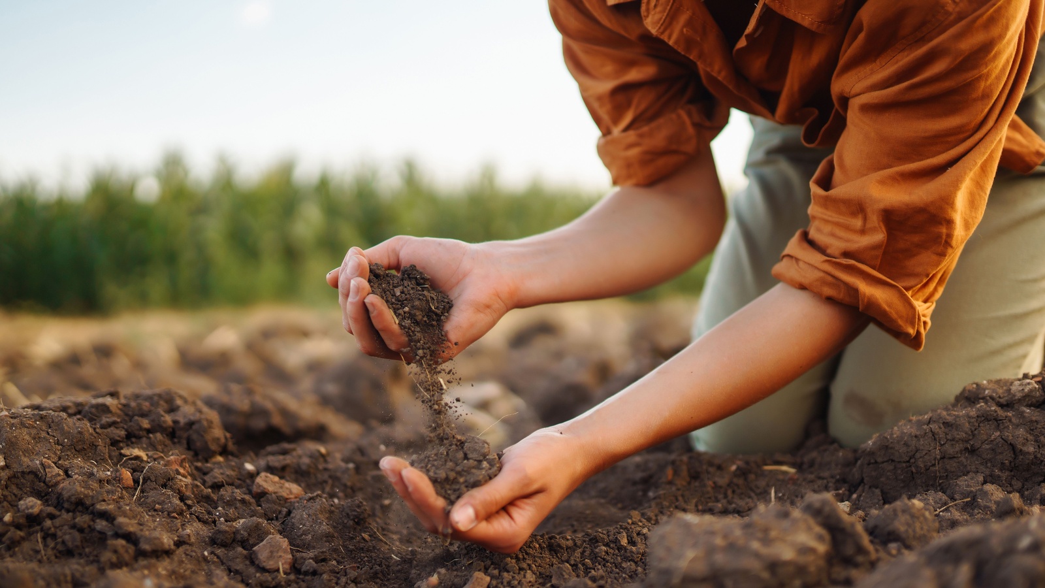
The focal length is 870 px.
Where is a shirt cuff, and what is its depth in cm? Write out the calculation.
Pixel: (856, 290)
Opposite edges: (781, 254), (927, 328)
Apparent span = sqrt((927 - 781)^2 + (328 - 254)^2) = 164 px
Actual span: about 13.0 cm
Distance = focal length * actual span / apparent span = 870 * 13.0 / 164 = 69.0 cm
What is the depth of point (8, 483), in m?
0.673
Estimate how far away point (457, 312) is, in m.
0.747
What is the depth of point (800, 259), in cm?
71.8
